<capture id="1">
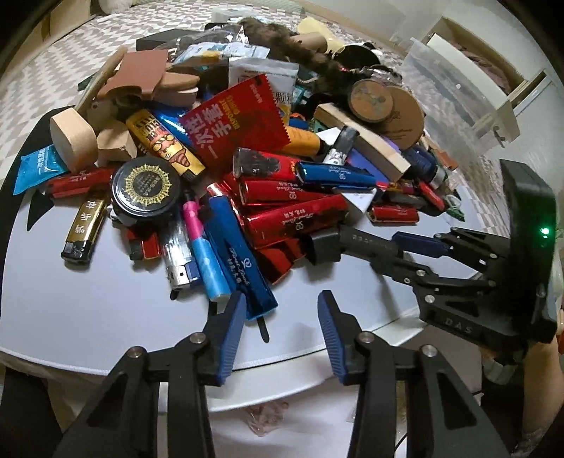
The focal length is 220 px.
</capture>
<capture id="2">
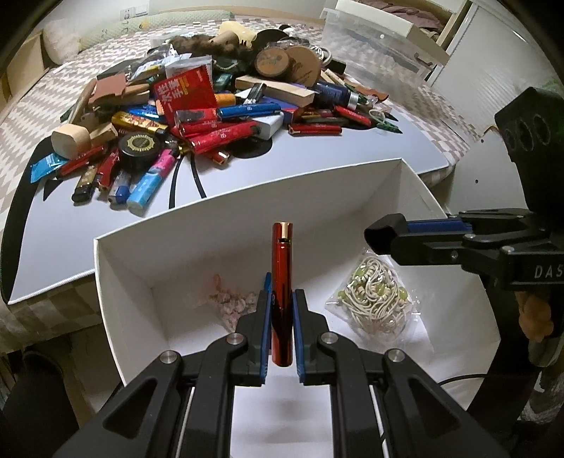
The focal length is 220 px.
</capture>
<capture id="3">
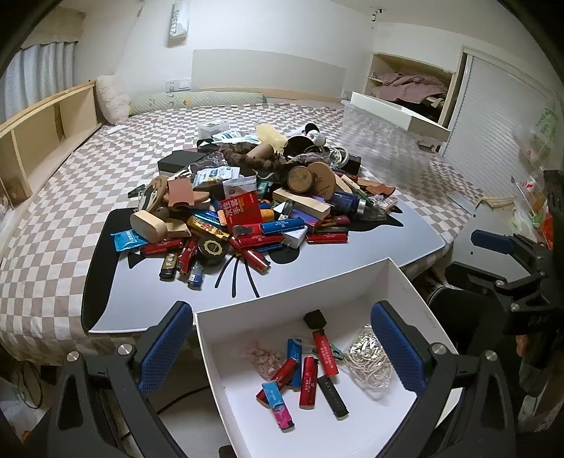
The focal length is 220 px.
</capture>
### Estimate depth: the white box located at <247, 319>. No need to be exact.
263 mm

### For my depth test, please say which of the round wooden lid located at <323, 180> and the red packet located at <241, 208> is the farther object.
the round wooden lid

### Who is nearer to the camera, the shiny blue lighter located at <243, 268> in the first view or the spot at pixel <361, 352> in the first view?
the spot at pixel <361, 352> in the first view

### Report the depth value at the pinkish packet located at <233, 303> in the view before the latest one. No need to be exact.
197 mm

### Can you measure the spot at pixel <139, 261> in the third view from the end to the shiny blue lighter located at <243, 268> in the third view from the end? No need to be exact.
71 mm

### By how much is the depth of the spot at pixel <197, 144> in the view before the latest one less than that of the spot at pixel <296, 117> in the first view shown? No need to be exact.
33 mm

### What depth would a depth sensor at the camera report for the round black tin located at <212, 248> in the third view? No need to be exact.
297 mm

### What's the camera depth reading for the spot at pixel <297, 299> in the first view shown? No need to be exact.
146 mm

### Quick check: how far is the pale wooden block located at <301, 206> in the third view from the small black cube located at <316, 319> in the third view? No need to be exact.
195 mm

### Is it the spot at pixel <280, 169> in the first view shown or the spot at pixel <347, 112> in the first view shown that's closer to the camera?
the spot at pixel <280, 169> in the first view shown

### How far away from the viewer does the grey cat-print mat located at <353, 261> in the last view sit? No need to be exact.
336 mm

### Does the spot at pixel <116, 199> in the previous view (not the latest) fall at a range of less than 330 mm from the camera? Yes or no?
yes

